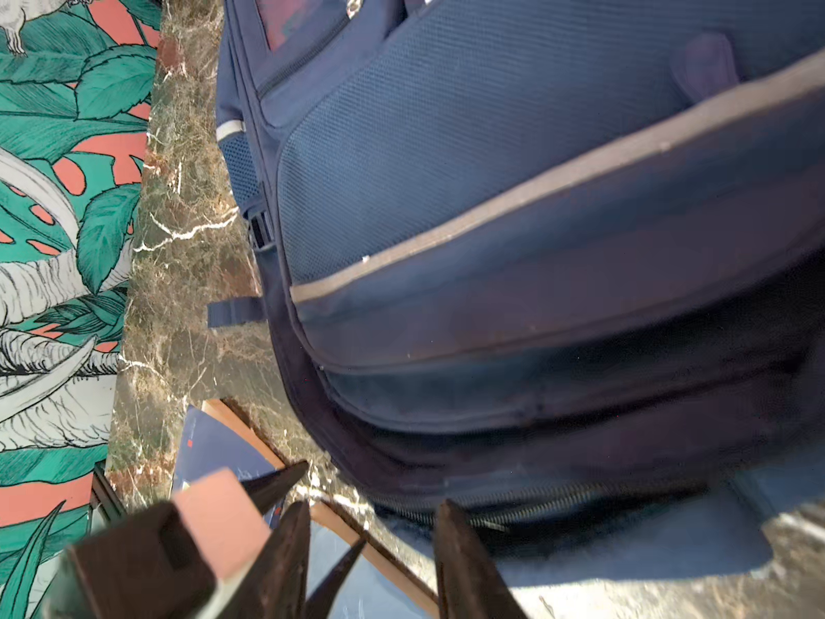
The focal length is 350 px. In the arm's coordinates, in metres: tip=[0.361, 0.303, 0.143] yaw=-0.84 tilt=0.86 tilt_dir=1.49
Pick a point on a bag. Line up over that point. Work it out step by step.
Bag: at (553, 196)
Going straight down, the gripper lands at: (463, 463)
Error right in the picture ≈ 0.041 m
Error up in the picture ≈ 0.098 m
Picture right, in the arm's axes = (cos(yaw), sin(yaw)) = (cos(-0.84), sin(-0.84)) = (0.667, -0.745)
Picture up, in the arm's axes = (-sin(yaw), cos(yaw)) = (0.745, 0.667)
Move = error right × picture right + error up × picture up = 0.041 × (0.667, -0.745) + 0.098 × (0.745, 0.667) = (0.100, 0.035) m
Target = tip + move = (0.361, 0.303) + (0.100, 0.035) = (0.461, 0.338) m
Length of the move = √(0.100² + 0.035²) = 0.106 m
Already lined up (within 0.02 m)? 0.106 ≥ 0.02, so no
